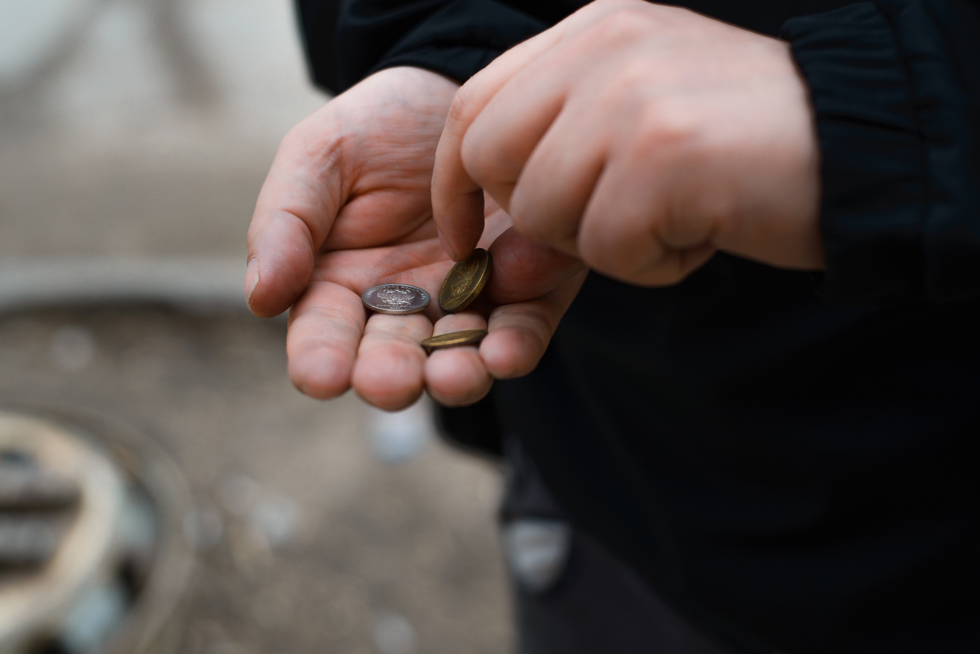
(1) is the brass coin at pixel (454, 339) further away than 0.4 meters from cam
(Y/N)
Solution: N
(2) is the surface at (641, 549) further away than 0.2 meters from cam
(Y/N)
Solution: Y
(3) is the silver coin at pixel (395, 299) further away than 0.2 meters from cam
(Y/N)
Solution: Y
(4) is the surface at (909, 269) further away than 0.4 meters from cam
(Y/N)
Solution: N
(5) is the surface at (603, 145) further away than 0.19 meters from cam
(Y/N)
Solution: Y
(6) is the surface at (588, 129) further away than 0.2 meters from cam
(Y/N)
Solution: Y
